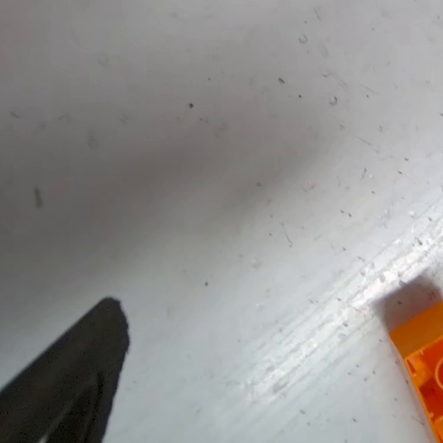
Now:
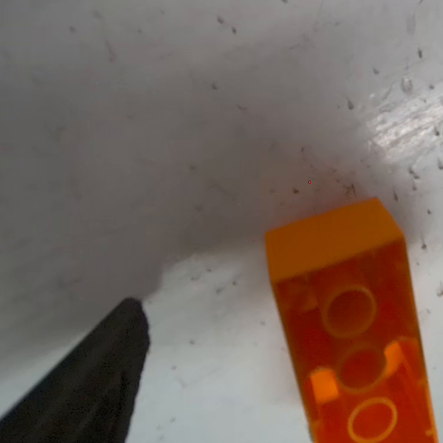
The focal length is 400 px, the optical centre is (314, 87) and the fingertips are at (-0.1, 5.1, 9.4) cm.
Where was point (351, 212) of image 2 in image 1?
[436, 310]
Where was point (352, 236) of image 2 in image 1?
[440, 325]
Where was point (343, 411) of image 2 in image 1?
out of view
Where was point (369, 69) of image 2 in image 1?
[426, 219]
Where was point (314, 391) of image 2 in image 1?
[441, 433]
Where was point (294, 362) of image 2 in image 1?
[425, 413]
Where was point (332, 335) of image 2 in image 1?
out of view
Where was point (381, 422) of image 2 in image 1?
out of view
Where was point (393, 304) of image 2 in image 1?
out of view
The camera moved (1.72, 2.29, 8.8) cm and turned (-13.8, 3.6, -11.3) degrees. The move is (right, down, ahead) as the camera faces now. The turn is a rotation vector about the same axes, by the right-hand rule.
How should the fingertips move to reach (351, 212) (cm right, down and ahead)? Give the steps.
Same point in image 1: (436, 310)
Lens distortion: small, but non-square pixels can throw off triangulation
Depth by eye ≈ 10.7 cm
Right of the camera ≈ 1.0 cm
Down from the camera ≈ 3.1 cm
From the fingertips = (right, down, depth) − fingertips = (1.0, 3.1, 10.7) − (-0.1, 5.1, 9.4) = (1.1, -2.0, 1.3) cm
Between the fingers? no
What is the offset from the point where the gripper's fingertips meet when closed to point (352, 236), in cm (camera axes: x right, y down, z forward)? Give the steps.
Same point in image 1: (440, 325)
Lens distortion: small, but non-square pixels can throw off triangulation
Depth by eye ≈ 9.7 cm
Right of the camera ≈ 0.9 cm
Down from the camera ≈ 3.4 cm
From the fingertips = (right, down, depth) − fingertips = (0.9, 3.4, 9.7) − (-0.1, 5.1, 9.4) = (1.0, -1.7, 0.3) cm
Between the fingers? maybe
